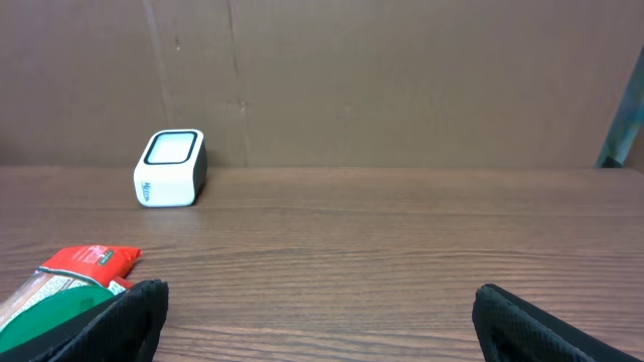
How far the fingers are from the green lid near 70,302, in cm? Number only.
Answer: 22.4
